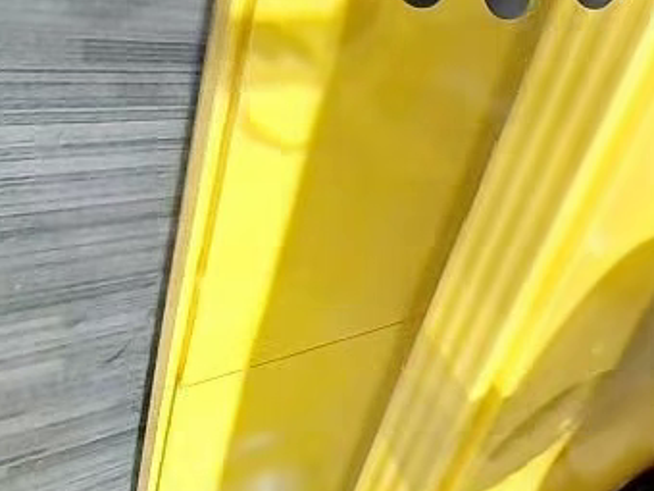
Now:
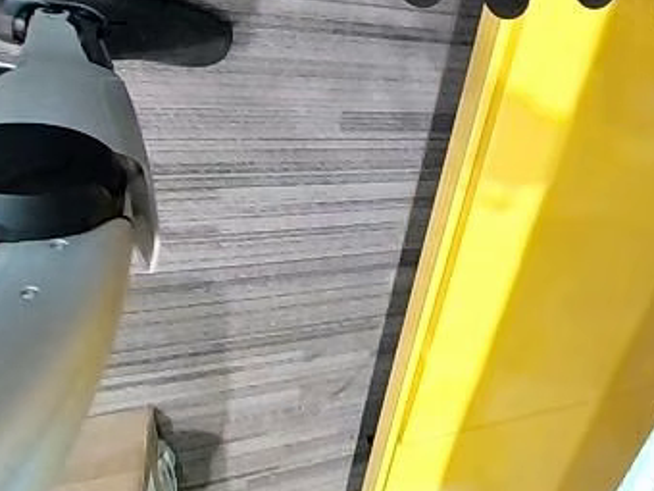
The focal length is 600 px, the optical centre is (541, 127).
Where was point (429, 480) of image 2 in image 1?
[219, 424]
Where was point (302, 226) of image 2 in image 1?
[45, 172]
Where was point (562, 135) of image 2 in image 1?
[329, 50]
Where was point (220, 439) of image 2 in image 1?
out of view
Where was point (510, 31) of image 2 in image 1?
out of view
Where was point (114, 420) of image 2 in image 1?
out of view
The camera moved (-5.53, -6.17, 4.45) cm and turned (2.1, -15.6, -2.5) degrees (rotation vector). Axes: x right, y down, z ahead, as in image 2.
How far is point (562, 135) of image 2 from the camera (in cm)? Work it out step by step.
In image 1: (329, 50)
Lens distortion: small
With the camera's turn undone = (329, 50) rotated by (-2.1, 15.6, 2.5) degrees = (504, 71)
Parallax in y = 71 - 135 = -64 px
Pixels from centre = 71 - 127 = -56 px
Depth = (focal length · move down - pixels from centre · move ahead) / parallax = (600 · (-6.17) - (-56) · 4.45) / (-64) = (-3702 - (-249.2)) / (-64) = -3452.8 / (-64) = 54.0 cm
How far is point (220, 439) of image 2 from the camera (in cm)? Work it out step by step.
In image 1: out of view, so can't triangulate
Estimated depth ≈ 81.8 cm
